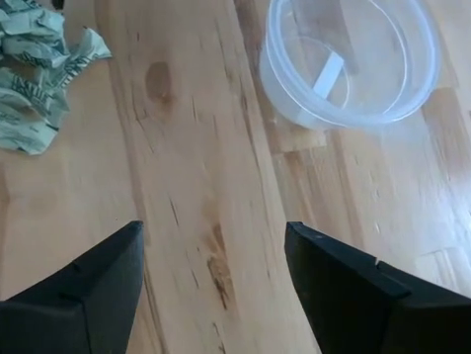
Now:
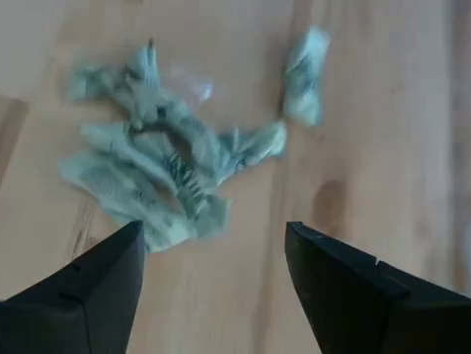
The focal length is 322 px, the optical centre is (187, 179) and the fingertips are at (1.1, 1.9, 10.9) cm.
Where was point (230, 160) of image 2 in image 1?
[65, 68]
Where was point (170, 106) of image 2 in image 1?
[2, 44]
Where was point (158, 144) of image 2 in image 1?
[2, 76]
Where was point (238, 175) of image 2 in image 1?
[78, 79]
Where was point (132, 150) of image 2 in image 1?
out of view
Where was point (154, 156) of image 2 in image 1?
[3, 85]
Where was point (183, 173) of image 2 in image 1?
[27, 87]
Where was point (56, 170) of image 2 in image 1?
out of view
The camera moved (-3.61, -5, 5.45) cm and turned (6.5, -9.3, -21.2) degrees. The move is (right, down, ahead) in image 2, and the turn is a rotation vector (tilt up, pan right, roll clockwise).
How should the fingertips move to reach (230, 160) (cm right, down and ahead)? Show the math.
In image 1: (65, 68)
Lens distortion: small
Without the rotation = (65, 68) rotated by (-6.5, 9.3, 21.2) degrees = (162, 86)
Shift in y = 86 - 160 = -74 px
Pixels from centre = 86 - 179 = -93 px
Depth = (focal length * move down - pixels from centre * move ahead) / shift = (322 * (-5) - (-93) * 5.45) / (-74) = (-1610 - (-506.85)) / (-74) = -1103.15 / (-74) = 14.9 cm
Right of the camera = (x - centre x) * depth / focal length = (230 - 187) * 14.9 / 322 = 2.0 cm
Down from the camera = (y - centre y) * depth / focal length = (160 - 179) * 14.9 / 322 = -0.9 cm
Offset = (right, down, depth) - fingertips = (2.0, -0.9, 14.9) - (1.1, 1.9, 10.9) = (0.9, -2.8, 4.0) cm
Between the fingers? no
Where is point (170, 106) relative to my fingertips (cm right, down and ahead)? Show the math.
In image 1: (2, 44)
Lens distortion: small
Without the rotation = (2, 44) rotated by (-6.5, 9.3, 21.2) degrees = (119, 49)
Shift in y = 49 - 106 = -57 px
Pixels from centre = 49 - 179 = -130 px
Depth = (focal length * move down - pixels from centre * move ahead) / shift = (322 * (-5) - (-130) * 5.45) / (-57) = (-1610 - (-708.5)) / (-57) = -901.5 / (-57) = 15.8 cm
Right of the camera = (x - centre x) * depth / focal length = (170 - 187) * 15.8 / 322 = -0.8 cm
Down from the camera = (y - centre y) * depth / focal length = (106 - 179) * 15.8 / 322 = -3.6 cm
Offset = (right, down, depth) - fingertips = (-0.8, -3.6, 15.8) - (1.1, 1.9, 10.9) = (-1.9, -5.5, 4.9) cm
Between the fingers? no
